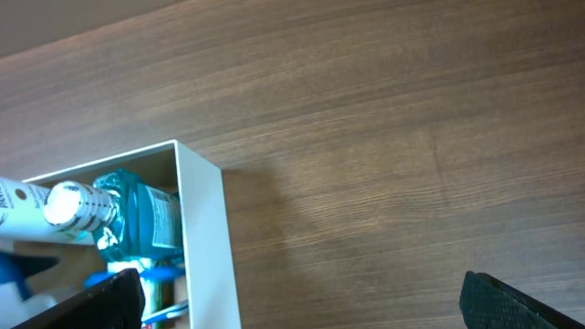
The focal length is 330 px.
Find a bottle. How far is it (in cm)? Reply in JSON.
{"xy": [119, 209], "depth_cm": 25.5}
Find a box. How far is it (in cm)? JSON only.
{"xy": [212, 278], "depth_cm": 30.6}
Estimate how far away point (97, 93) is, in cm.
46.9
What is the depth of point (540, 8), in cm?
40.0
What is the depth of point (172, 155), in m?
0.33
